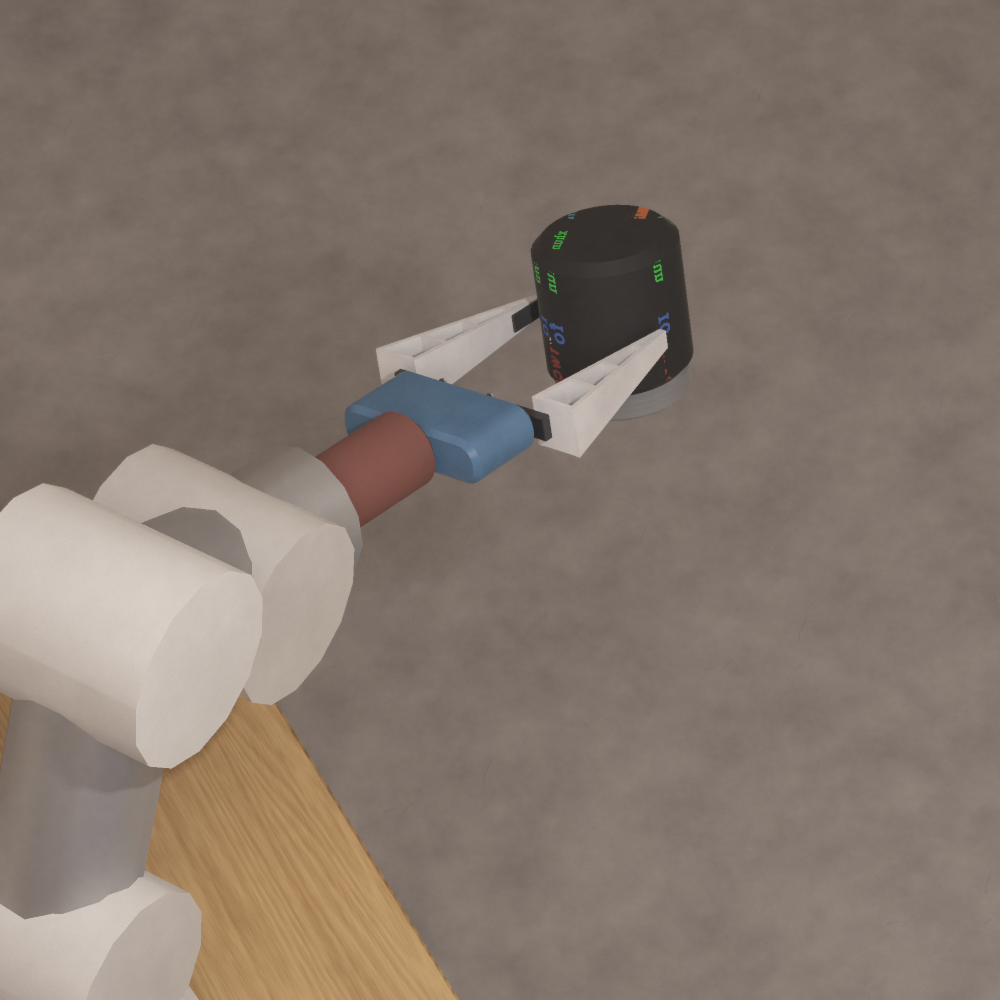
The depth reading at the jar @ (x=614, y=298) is 7 ft.
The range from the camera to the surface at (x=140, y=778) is 6 ft.
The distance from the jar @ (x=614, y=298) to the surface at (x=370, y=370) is 4 ft.
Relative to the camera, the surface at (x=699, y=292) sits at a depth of 11 ft.
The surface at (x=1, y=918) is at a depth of 6 ft.
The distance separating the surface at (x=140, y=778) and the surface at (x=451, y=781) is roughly 4 ft.
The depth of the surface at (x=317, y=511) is 6 ft.
